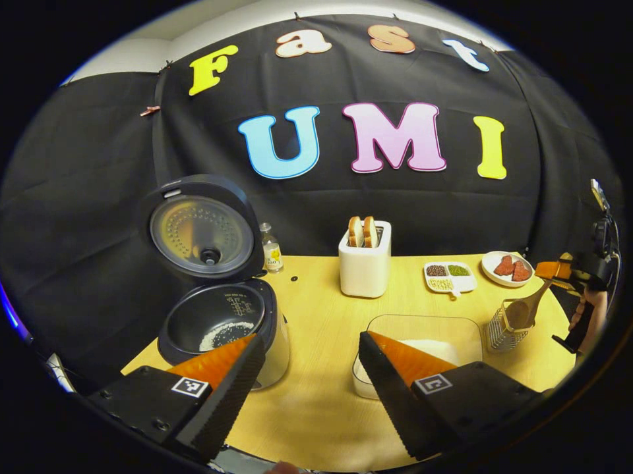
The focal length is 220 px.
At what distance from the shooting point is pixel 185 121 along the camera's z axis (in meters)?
0.733

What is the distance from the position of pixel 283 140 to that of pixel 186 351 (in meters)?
0.795

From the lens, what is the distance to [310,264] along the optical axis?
76.7 centimetres

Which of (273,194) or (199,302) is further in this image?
(273,194)

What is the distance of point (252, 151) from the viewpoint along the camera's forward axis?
0.765 metres

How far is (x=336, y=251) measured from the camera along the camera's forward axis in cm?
85.1

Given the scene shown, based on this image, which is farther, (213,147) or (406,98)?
(213,147)

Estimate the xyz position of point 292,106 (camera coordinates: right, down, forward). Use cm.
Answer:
(-8.7, -56.9, 65.8)

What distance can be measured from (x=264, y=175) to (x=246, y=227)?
1.692ft

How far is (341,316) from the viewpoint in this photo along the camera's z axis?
19.46 inches

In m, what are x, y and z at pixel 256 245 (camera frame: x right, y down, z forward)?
(-0.113, 0.017, 0.384)

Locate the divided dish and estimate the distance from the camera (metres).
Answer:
(449, 276), 0.545 metres

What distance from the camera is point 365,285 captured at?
52.6cm

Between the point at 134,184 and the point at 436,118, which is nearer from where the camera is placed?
the point at 436,118

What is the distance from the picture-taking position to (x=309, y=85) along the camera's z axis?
60.3 cm

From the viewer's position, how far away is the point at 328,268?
727 millimetres

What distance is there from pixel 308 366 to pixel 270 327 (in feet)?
0.512

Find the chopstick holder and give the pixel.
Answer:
(503, 327)

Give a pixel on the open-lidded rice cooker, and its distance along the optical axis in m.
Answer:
(220,326), 0.417 m

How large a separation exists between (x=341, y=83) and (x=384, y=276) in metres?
0.768
